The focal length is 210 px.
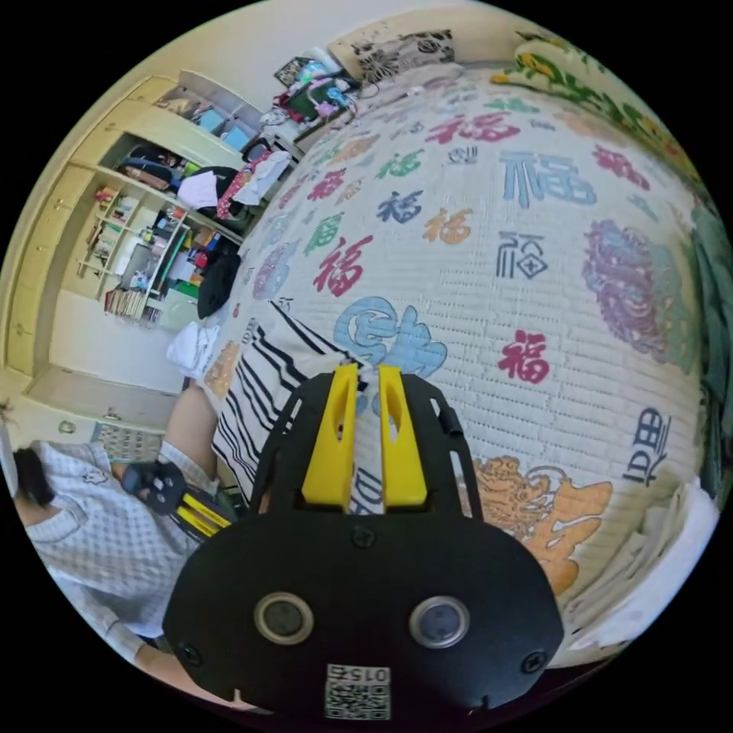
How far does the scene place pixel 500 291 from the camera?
0.174 meters

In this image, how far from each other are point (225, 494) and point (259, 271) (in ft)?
1.937

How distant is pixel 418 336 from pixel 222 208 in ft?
5.247

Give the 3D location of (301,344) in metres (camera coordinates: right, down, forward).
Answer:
(-0.098, -0.043, 0.311)

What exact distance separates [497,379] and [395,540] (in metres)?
0.165

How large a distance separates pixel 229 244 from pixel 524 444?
2595 millimetres

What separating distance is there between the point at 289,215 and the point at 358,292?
47.6 centimetres

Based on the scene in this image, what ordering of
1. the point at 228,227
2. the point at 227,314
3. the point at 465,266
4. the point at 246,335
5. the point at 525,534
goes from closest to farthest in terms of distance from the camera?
the point at 525,534
the point at 465,266
the point at 246,335
the point at 227,314
the point at 228,227

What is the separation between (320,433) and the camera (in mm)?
78

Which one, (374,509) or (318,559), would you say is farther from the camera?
(374,509)

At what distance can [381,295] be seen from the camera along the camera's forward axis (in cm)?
25.1

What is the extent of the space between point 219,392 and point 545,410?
2.052 feet

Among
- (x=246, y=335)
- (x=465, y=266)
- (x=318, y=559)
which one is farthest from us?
(x=246, y=335)

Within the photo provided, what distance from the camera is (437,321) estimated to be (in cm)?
20.6

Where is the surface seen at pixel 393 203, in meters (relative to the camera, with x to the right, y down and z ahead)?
(0.042, -0.266, 0.272)

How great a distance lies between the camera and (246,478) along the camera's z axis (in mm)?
313

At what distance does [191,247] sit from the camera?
5.175 feet

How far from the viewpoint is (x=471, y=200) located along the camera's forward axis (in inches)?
7.96

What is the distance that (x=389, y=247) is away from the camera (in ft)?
0.852

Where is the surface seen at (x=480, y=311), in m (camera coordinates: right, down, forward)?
(0.109, -0.059, 0.183)

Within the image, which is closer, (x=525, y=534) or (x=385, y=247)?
(x=525, y=534)

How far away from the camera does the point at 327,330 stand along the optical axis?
0.950 ft

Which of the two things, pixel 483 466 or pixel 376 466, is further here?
pixel 376 466
